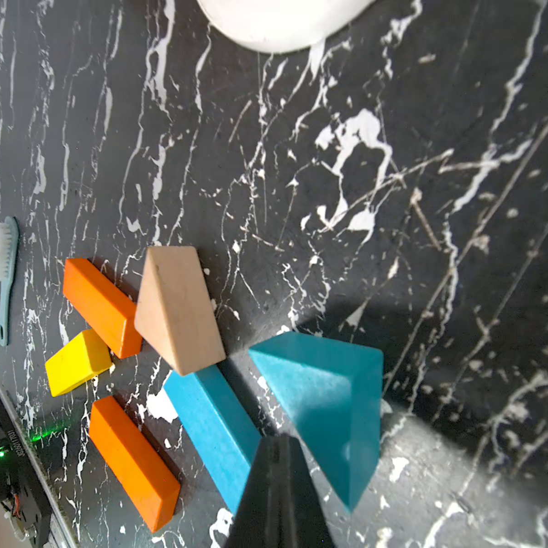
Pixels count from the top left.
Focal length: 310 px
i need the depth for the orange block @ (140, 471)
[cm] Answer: Approx. 18.9 cm.
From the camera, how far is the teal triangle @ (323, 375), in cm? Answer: Approx. 9.3 cm.
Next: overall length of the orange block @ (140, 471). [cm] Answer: Approx. 9.1 cm.
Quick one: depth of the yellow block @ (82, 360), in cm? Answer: Approx. 22.5 cm.
